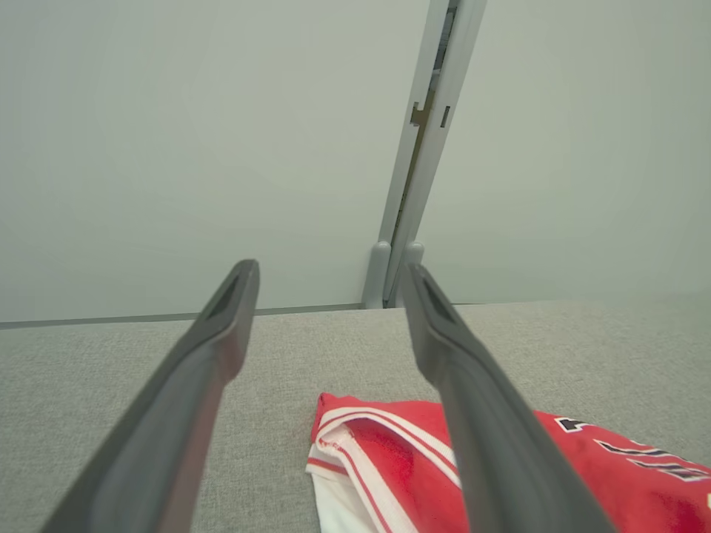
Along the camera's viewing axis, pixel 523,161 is 26.0 inches out.
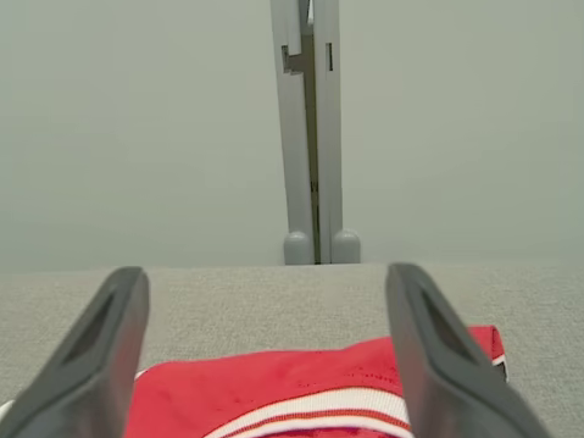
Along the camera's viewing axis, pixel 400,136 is 31.6 inches out.
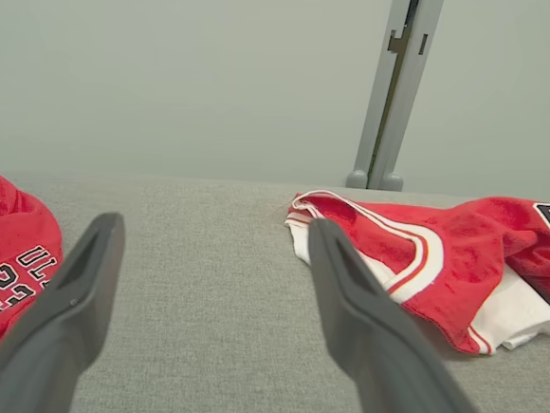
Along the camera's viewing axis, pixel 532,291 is 13.7 inches out.
